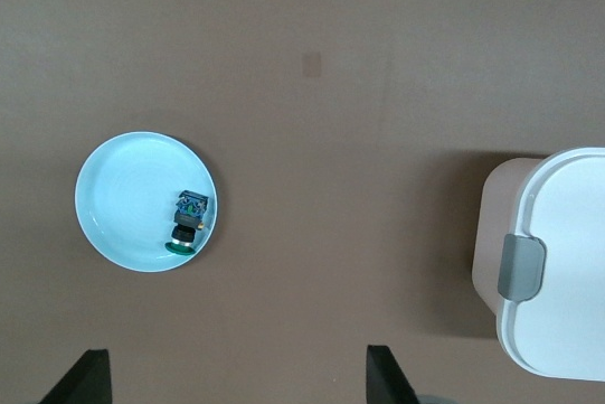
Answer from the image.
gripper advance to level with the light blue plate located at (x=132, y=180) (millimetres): 408
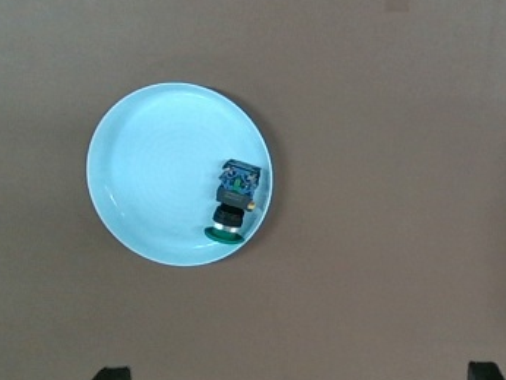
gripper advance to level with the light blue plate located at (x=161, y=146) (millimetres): 408
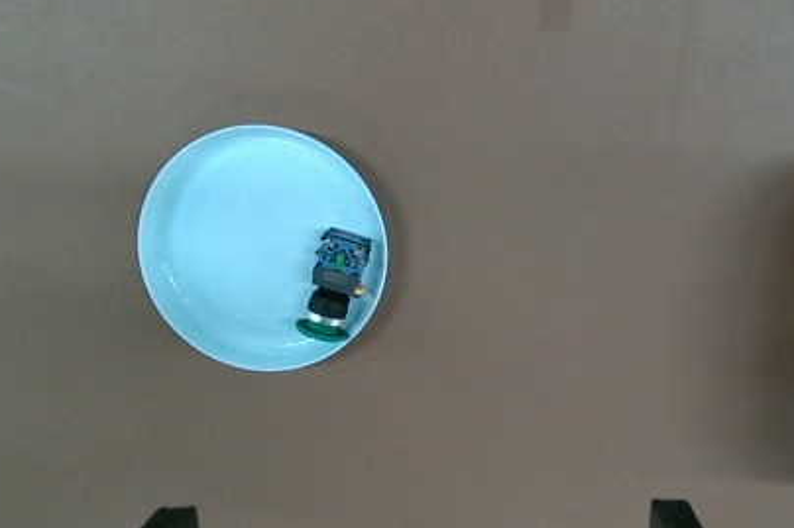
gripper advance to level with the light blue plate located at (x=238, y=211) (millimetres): 408
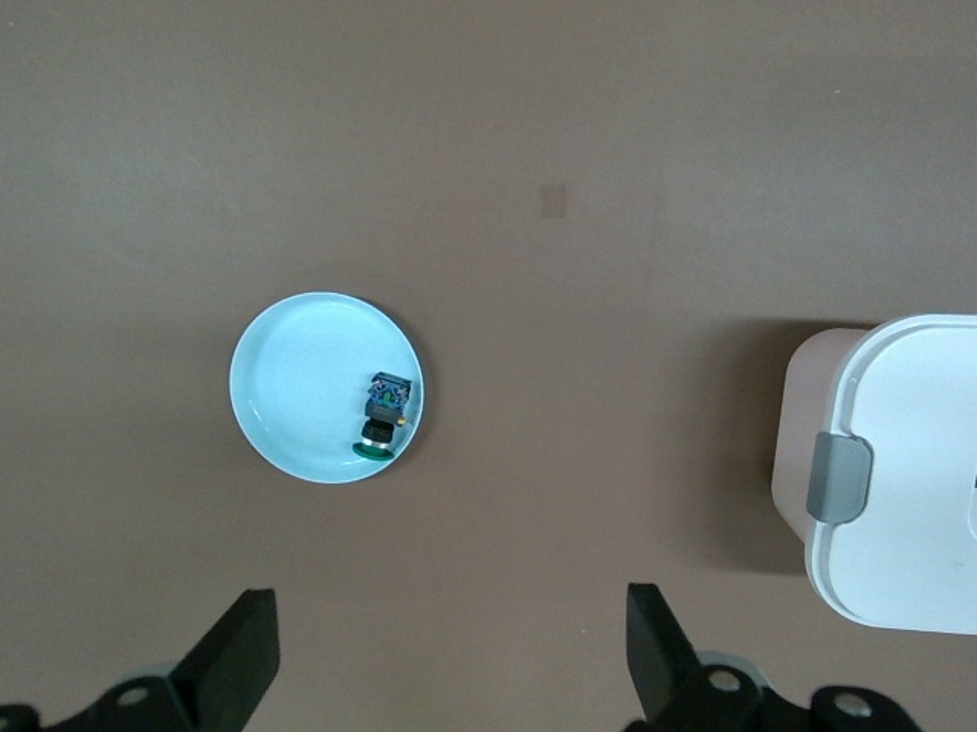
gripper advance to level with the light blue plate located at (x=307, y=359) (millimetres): 408
